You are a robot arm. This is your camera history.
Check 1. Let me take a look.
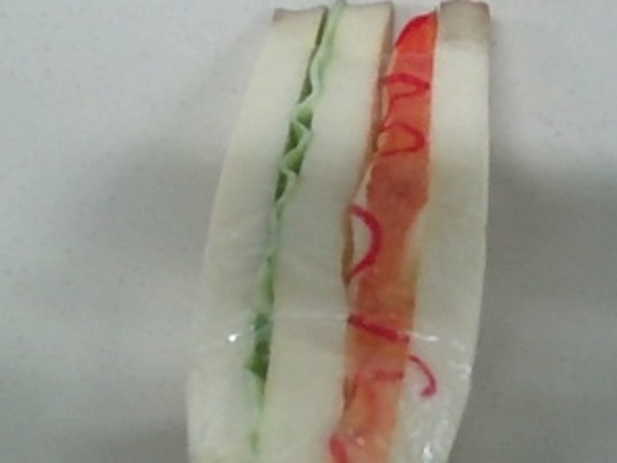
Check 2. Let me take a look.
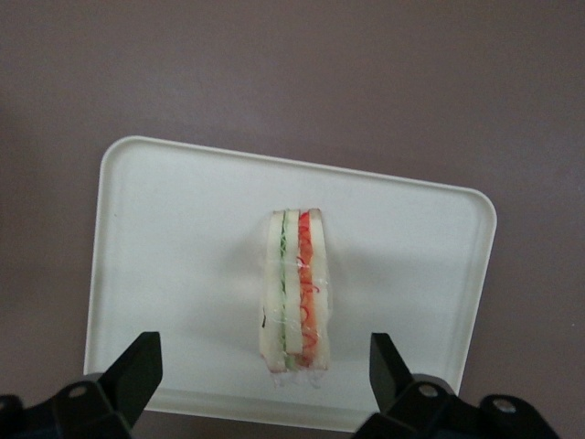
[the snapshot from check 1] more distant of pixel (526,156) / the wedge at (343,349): Pixel (526,156).
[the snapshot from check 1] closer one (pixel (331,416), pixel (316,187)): Pixel (331,416).
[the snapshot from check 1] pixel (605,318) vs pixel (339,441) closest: Pixel (339,441).
